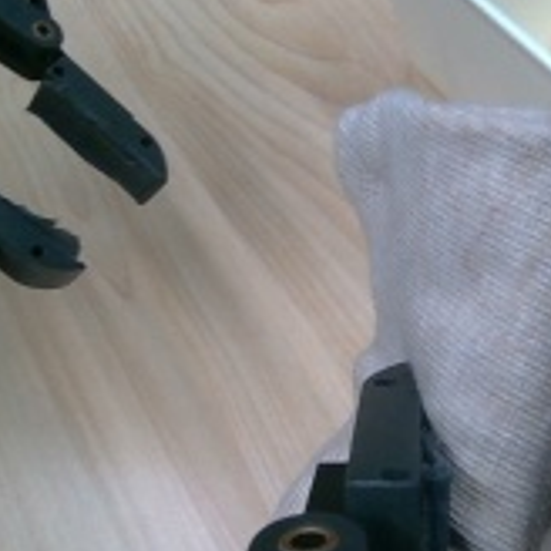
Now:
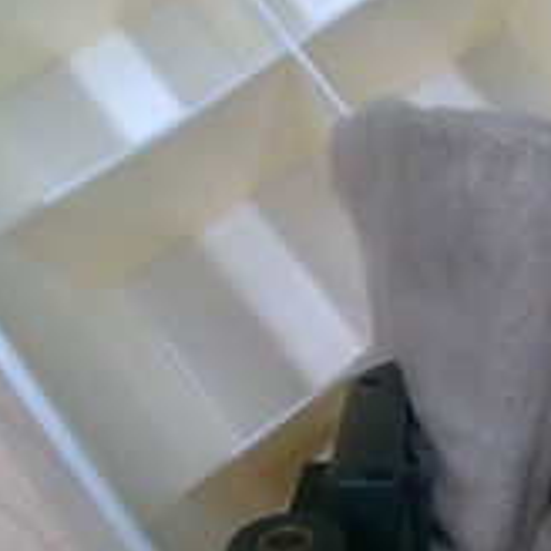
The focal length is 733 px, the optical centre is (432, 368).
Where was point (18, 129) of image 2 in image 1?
out of view
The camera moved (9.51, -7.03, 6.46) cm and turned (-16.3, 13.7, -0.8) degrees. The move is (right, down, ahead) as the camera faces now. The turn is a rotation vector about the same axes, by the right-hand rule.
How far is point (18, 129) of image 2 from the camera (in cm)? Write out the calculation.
Same point in image 1: out of view, so can't triangulate
Depth by eye ~ 17.8 cm
